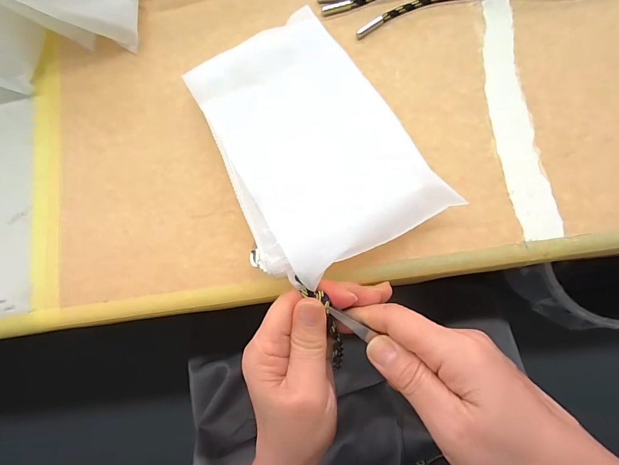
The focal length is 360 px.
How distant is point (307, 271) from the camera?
0.713 ft

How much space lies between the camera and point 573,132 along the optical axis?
26.6cm

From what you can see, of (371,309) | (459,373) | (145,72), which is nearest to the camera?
(459,373)

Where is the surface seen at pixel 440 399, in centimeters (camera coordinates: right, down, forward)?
(6.9, 8.8, 18.8)

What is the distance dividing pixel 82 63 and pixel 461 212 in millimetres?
341

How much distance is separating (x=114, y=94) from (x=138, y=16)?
0.073 metres

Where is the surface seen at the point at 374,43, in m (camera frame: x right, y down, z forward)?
(0.054, -0.155, 0.291)

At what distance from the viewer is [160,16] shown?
30.8 cm

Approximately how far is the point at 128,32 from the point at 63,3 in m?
0.045

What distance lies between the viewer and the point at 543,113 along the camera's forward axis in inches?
10.66

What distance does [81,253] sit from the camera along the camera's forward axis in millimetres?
278

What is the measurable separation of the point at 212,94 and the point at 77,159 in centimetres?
13.3

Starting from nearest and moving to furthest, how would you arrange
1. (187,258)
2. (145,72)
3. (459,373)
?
(459,373)
(187,258)
(145,72)

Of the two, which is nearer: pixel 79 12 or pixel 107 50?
pixel 79 12

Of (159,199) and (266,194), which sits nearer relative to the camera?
(266,194)

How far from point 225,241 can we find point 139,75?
169mm

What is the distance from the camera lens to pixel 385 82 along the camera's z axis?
0.284 m

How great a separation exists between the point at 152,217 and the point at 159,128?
0.075m

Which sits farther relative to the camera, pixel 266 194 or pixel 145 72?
pixel 145 72

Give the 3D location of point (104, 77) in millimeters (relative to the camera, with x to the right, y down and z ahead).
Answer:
(-179, -135, 308)

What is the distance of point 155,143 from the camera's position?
290mm

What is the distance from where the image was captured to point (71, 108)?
11.98 inches

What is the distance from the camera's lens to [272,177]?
0.776ft
